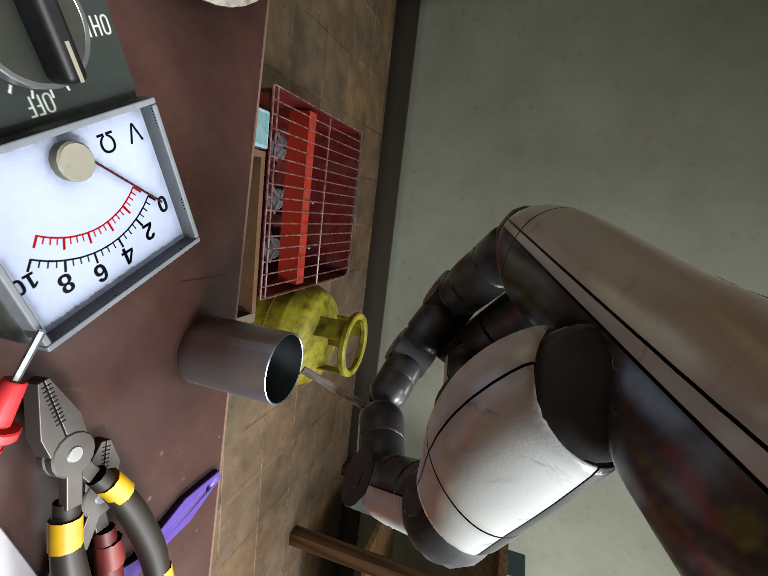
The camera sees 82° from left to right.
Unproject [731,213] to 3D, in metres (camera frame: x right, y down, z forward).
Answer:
(1.223, -0.262, 1.541)

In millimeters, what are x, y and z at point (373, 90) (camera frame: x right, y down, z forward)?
(-41, -770, 1706)

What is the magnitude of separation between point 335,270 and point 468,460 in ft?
3.37

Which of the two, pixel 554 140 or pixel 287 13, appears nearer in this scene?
pixel 287 13

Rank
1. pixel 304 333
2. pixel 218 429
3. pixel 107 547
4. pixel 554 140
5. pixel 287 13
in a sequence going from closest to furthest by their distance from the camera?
pixel 107 547 < pixel 218 429 < pixel 304 333 < pixel 287 13 < pixel 554 140

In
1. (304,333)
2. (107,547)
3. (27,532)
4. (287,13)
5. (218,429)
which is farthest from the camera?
(287,13)

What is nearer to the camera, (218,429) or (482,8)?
(218,429)

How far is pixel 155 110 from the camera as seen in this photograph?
139 millimetres

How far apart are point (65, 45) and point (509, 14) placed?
1.94 metres

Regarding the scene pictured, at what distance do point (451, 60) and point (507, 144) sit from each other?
40.9 centimetres

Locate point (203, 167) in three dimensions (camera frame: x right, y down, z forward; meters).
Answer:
(-0.087, -0.058, 0.210)

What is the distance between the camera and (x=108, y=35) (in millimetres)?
126

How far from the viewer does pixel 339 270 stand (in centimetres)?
121.3

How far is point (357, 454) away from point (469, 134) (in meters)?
1.77

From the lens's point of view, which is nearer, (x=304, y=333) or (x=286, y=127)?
(x=304, y=333)

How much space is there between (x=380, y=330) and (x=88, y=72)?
6.225 feet

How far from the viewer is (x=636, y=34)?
5.106 feet

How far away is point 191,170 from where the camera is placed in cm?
20.3

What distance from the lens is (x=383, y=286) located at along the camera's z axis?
1.97 metres

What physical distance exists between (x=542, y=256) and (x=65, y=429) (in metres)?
0.17

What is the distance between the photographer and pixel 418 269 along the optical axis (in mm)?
1918

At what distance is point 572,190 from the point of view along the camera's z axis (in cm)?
168.7

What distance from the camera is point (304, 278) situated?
1069 millimetres
